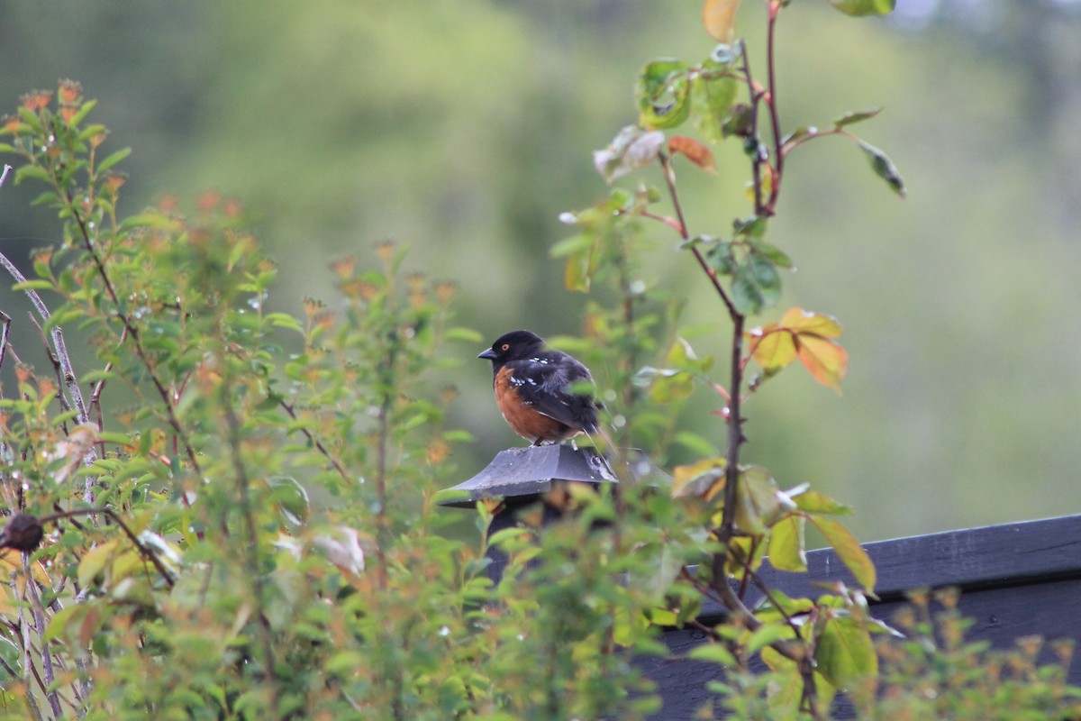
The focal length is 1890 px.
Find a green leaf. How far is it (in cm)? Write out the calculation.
Location: (848, 551)
Edge pixels: (820, 515), (874, 590)
Apparent size = √((874 - 820)² + (590 - 515)²) = 92 px
Physical size ≈ 7.2 cm
Distance = focal length × physical size / apparent size = 1890 × 7.2 / 92 = 147.9 cm
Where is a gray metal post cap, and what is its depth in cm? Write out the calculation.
Location: (529, 473)
Edge pixels: (436, 497), (602, 459)
Apparent size = √((602 - 436)² + (497 - 459)²) = 170 px
Physical size ≈ 16.0 cm
Distance = focal length × physical size / apparent size = 1890 × 16.0 / 170 = 177.9 cm
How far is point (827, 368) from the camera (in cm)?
152.6
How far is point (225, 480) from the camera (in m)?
1.379
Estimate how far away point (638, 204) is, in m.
1.451
